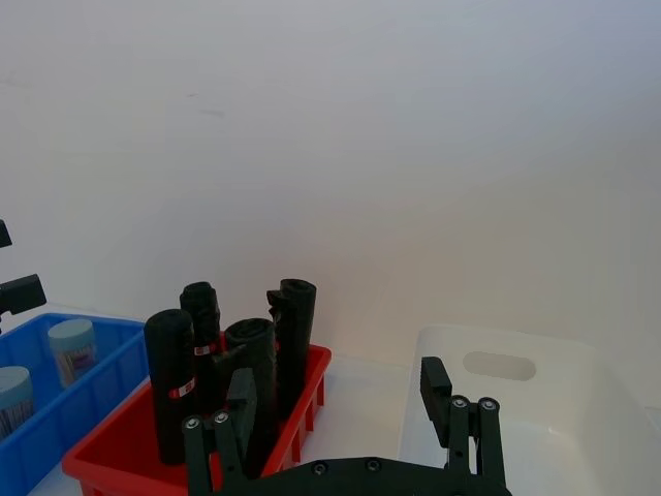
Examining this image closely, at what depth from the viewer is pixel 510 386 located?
0.475 m

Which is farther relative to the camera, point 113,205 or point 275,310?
point 113,205

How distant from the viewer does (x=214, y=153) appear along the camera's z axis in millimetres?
581

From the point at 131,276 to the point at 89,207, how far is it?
134 millimetres

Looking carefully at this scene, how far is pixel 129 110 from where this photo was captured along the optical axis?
596 millimetres

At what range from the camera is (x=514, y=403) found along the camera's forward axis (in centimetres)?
47.7

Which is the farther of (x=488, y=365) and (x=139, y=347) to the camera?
(x=139, y=347)

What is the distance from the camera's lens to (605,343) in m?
0.502

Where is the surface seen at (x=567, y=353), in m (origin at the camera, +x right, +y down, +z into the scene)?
(0.261, 0.115, 0.441)

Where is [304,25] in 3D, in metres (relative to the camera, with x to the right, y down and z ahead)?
(-0.030, -0.272, 0.493)

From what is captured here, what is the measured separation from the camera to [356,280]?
580 mm

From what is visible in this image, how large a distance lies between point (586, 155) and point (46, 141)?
2.536ft

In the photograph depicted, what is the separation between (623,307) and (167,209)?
0.636m

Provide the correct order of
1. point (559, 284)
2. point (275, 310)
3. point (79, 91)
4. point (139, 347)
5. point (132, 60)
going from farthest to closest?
point (79, 91), point (132, 60), point (139, 347), point (559, 284), point (275, 310)

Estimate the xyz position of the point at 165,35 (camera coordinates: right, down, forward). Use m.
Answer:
(-0.221, -0.289, 0.546)

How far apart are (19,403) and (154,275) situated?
283 millimetres

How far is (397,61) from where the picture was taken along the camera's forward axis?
475mm

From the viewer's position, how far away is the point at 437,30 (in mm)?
452

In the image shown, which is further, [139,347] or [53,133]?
[53,133]

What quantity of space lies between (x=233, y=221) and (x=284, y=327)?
8.60 inches

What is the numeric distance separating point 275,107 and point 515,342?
0.414 metres

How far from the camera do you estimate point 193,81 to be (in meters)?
0.556

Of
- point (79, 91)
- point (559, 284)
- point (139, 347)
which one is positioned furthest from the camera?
point (79, 91)
